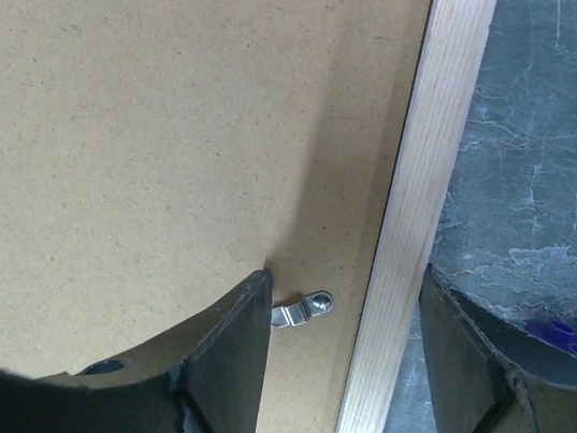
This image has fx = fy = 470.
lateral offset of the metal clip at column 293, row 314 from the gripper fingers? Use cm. Left 1.7 cm.
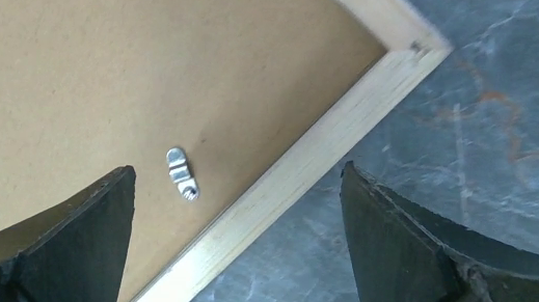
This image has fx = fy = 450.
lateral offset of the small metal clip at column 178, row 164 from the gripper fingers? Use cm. Left 2.5 cm.
